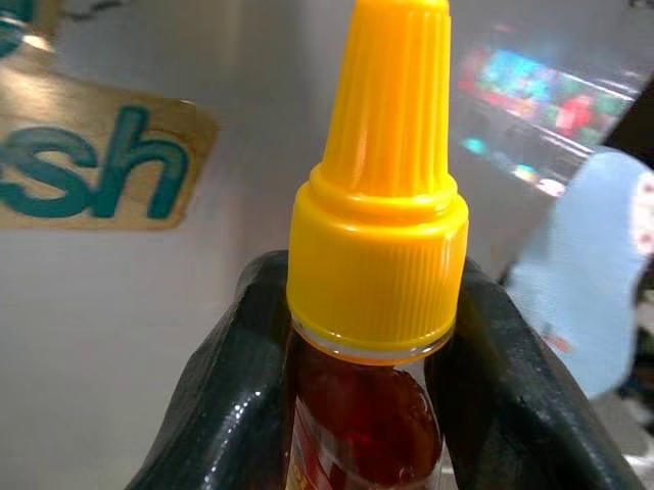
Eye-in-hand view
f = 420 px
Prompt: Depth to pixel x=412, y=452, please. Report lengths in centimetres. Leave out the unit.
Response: 7.1

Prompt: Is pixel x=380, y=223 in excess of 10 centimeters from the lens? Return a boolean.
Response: False

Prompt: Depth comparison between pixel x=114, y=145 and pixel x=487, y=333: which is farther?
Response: pixel x=114, y=145

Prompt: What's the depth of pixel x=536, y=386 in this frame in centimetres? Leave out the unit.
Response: 5.6

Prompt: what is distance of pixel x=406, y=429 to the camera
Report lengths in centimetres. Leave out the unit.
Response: 7.0

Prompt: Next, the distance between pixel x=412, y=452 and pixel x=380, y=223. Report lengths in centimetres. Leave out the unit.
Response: 4.2

